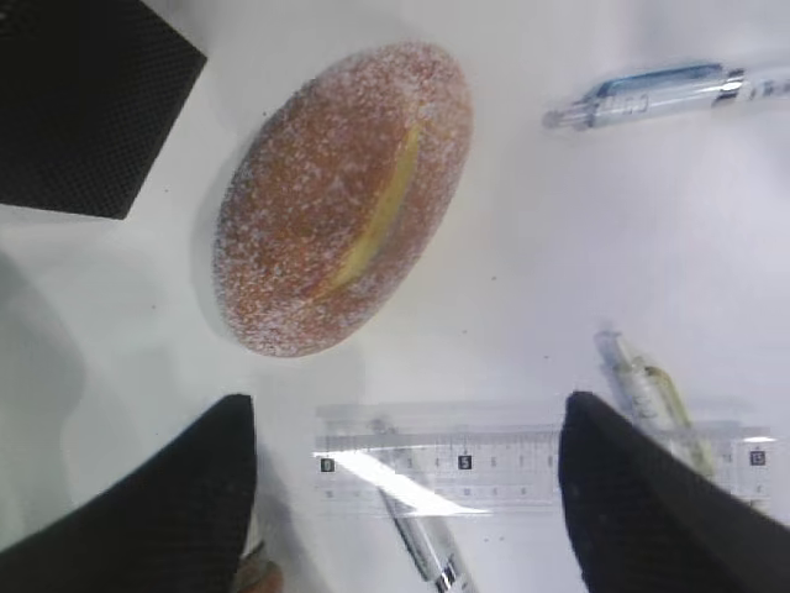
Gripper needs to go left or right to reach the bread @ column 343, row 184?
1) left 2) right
1

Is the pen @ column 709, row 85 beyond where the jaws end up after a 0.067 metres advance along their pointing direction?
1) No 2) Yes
2

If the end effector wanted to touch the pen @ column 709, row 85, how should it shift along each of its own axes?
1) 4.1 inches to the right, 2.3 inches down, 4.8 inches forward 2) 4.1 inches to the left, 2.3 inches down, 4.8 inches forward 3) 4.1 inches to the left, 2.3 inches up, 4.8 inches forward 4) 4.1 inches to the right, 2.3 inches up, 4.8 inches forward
4

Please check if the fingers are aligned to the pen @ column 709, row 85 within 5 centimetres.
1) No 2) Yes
1

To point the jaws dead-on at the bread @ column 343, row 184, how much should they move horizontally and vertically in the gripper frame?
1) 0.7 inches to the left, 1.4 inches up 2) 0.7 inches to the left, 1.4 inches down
1

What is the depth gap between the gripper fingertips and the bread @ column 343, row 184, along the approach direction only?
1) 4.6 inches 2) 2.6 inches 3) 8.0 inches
2

